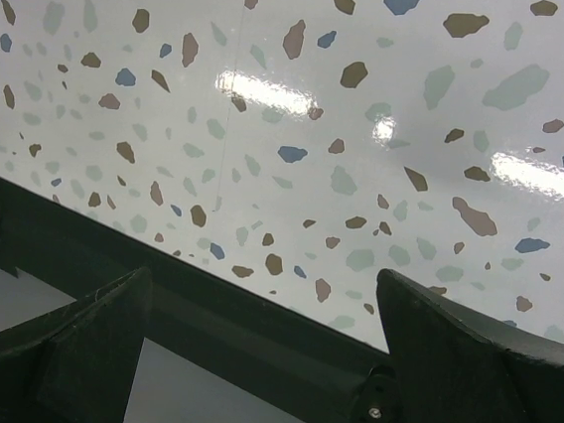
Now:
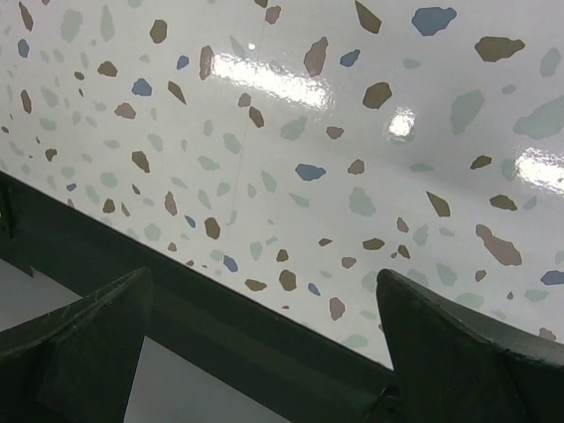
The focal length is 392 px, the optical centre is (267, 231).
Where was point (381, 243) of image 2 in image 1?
[363, 221]
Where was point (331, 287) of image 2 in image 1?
[316, 268]
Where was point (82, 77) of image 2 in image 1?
[66, 70]
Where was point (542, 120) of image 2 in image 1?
[509, 92]
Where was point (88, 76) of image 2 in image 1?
[72, 69]
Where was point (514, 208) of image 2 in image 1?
[487, 178]
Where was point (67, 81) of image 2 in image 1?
[50, 74]
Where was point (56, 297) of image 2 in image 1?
[43, 297]
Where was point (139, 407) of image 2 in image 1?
[129, 407]
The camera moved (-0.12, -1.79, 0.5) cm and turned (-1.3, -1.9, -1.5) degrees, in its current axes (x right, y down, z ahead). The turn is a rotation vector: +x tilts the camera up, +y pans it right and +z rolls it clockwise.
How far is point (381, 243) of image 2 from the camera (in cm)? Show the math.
Match in image 1: (363, 221)
Lens distortion: small
Without the rotation = (363, 221) rotated by (1.3, 1.9, 1.5) degrees = (377, 215)
Parallax in y = 215 - 243 = -28 px
Pixels from centre = 215 - 231 = -16 px
Depth = (focal length * move down - pixels from centre * move ahead) / parallax = (392 * (-1.79) - (-16) * 0.5) / (-28) = (-701.68 - (-8)) / (-28) = -693.68 / (-28) = 24.8 cm
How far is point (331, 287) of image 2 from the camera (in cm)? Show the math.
Match in image 1: (316, 268)
Lens distortion: small
Without the rotation = (316, 268) rotated by (1.3, 1.9, 1.5) degrees = (328, 261)
Parallax in y = 261 - 287 = -26 px
Pixels from centre = 261 - 231 = 30 px
Depth = (focal length * move down - pixels from centre * move ahead) / parallax = (392 * (-1.79) - 30 * 0.5) / (-26) = (-701.68 - 15) / (-26) = -716.68 / (-26) = 27.6 cm
